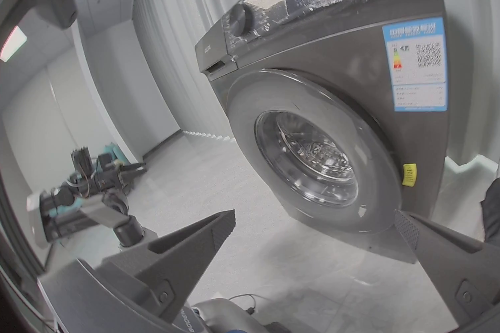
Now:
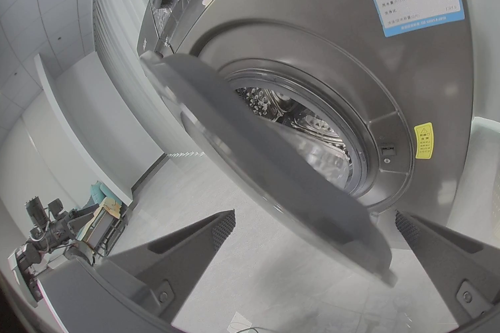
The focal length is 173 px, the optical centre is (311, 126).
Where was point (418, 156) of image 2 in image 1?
[404, 183]
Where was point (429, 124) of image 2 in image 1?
[414, 165]
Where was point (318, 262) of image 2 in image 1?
[312, 254]
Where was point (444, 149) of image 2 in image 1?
[422, 183]
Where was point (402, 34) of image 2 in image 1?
[405, 112]
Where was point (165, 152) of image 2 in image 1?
[181, 128]
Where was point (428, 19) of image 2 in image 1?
[423, 107]
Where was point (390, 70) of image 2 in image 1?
[394, 129]
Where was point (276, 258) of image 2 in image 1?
[275, 245]
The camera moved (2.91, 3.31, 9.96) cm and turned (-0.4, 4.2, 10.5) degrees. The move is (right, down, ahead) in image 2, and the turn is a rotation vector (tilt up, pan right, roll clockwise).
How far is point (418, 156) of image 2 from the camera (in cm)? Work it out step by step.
In image 1: (404, 183)
Lens distortion: too large to triangulate
Estimated depth ≈ 19.1 cm
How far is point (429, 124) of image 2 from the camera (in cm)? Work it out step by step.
In image 1: (414, 165)
Lens distortion: too large to triangulate
Estimated depth ≈ 16.0 cm
